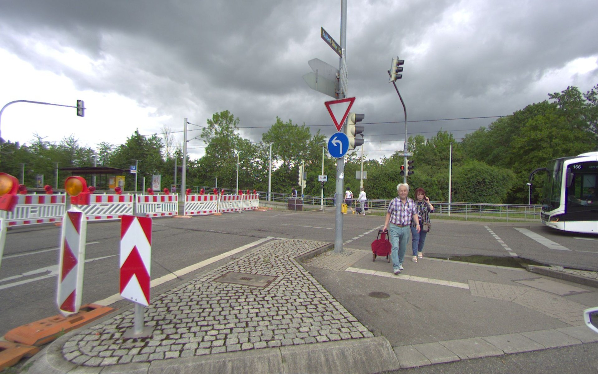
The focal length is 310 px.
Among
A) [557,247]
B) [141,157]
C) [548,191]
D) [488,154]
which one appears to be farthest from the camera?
[488,154]

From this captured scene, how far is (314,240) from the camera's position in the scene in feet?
25.3

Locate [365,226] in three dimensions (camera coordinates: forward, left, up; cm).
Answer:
(1229, -258, -143)

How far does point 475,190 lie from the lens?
33.7m

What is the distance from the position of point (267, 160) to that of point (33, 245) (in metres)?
34.6

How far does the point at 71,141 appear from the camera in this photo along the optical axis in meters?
62.2

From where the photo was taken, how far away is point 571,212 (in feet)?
36.7

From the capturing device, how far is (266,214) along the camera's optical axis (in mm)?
16354

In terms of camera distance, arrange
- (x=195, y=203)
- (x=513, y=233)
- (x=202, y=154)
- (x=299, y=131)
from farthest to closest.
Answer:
(x=202, y=154)
(x=299, y=131)
(x=195, y=203)
(x=513, y=233)

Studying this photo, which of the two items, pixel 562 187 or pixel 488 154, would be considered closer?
pixel 562 187

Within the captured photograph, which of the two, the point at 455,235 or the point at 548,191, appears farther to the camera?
the point at 548,191

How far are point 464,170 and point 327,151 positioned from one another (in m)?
32.7

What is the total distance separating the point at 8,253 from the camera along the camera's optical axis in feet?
20.1

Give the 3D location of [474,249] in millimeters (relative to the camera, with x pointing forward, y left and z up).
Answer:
(8025, -4537, -1513)

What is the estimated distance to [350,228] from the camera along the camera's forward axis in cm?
1134

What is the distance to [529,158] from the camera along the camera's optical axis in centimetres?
4976

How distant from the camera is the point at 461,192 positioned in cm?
3388

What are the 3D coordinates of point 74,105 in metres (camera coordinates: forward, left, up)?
(19.00, 14.04, 4.99)

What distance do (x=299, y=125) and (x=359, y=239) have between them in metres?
30.9

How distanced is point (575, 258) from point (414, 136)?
53891 mm

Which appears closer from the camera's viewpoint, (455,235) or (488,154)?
(455,235)

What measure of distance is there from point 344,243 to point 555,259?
4821 mm

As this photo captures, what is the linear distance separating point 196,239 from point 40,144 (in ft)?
272
